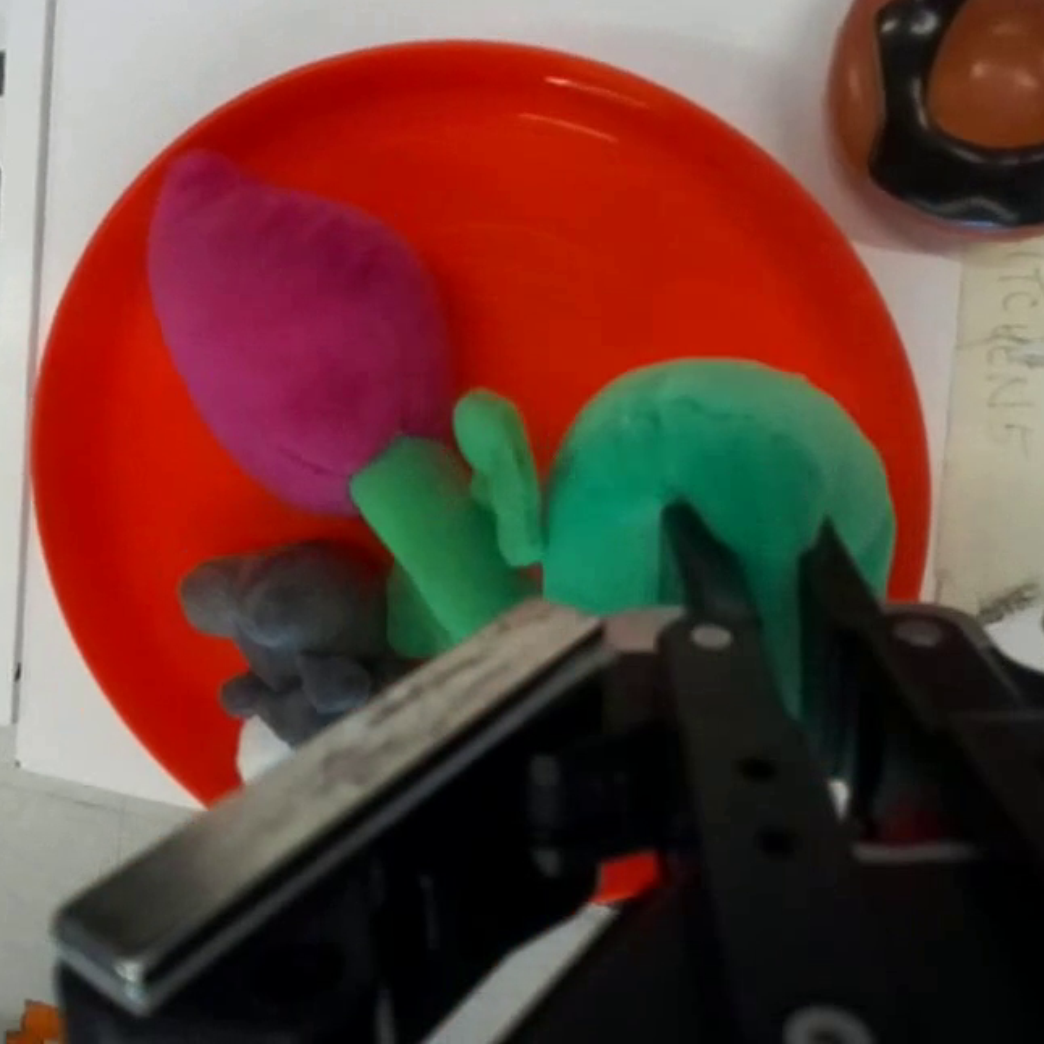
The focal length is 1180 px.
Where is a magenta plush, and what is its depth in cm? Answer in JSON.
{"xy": [286, 282], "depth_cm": 21.0}
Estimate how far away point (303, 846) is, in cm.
9.4
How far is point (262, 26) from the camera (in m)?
0.243
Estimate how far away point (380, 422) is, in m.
0.212
